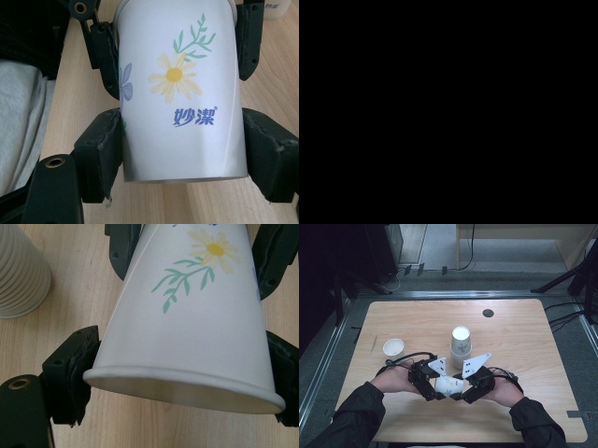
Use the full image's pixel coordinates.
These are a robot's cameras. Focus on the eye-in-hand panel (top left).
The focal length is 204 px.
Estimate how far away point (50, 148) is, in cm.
20.4
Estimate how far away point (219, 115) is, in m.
0.071
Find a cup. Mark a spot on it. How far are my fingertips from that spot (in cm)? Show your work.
Where the fingertips would meet: at (179, 123), depth ≈ 11.2 cm
Cup: at (180, 93), depth ≈ 7.0 cm
Forward = object depth − fingertip depth = 7.0 − 11.2 = -4.2 cm
Right of the fingertips ≈ -0.3 cm
Down from the fingertips ≈ -1.3 cm
Total distance = √(forward² + right² + down²) = √((-4.2)² + (-0.3)² + (-1.3)²) = 4.4 cm
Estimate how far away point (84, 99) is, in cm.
23.2
